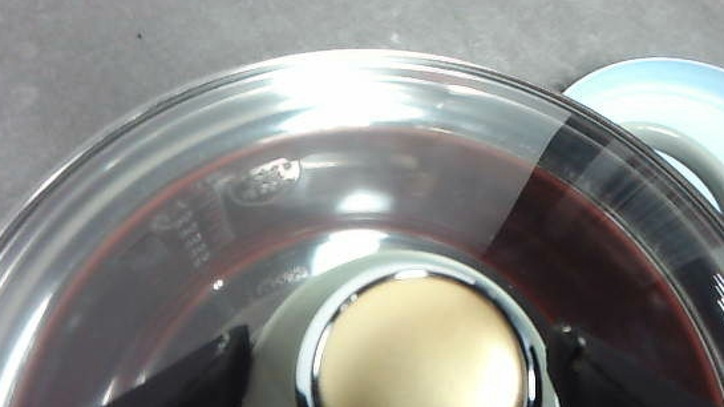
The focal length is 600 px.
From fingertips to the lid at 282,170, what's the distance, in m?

Distance is 0.099 m.

